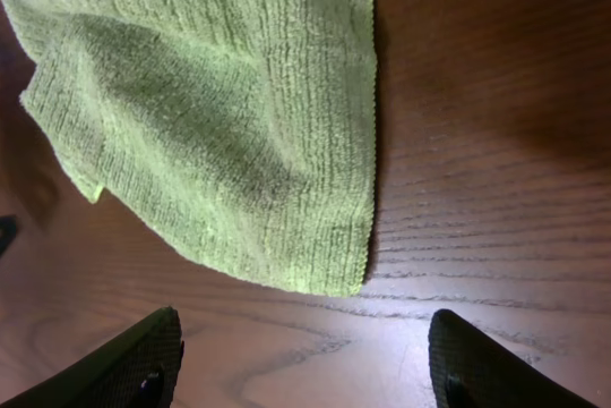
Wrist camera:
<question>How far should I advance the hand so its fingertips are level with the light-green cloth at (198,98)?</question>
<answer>About 13.0 cm along the axis.</answer>
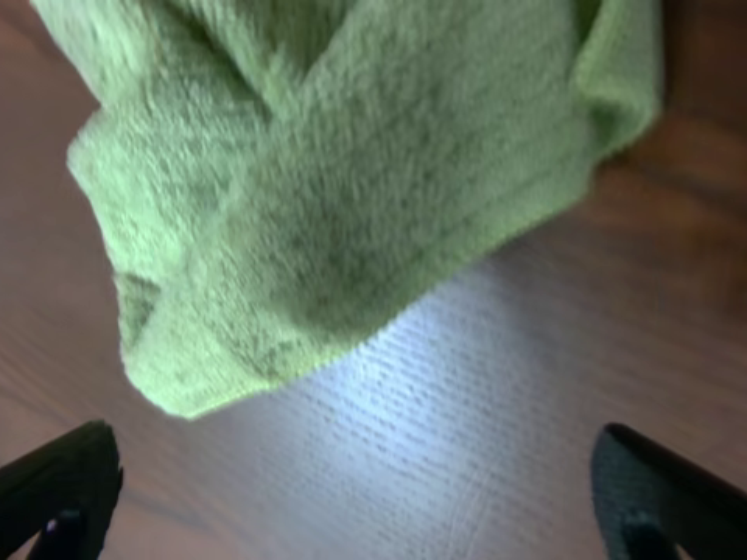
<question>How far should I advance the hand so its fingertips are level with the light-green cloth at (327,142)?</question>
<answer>About 2.6 cm along the axis.</answer>
